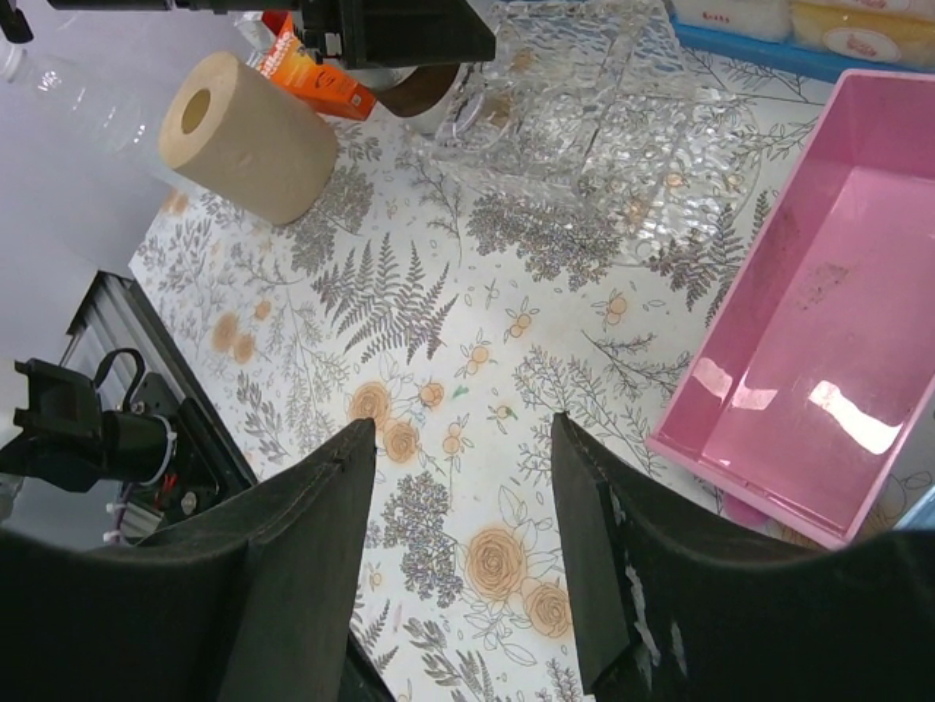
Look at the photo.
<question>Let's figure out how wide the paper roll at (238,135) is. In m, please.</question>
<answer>0.141 m</answer>
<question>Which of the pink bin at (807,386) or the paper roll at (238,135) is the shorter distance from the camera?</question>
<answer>The pink bin, it seems.</answer>
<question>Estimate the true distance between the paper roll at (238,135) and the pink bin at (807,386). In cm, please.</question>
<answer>~42.3 cm</answer>
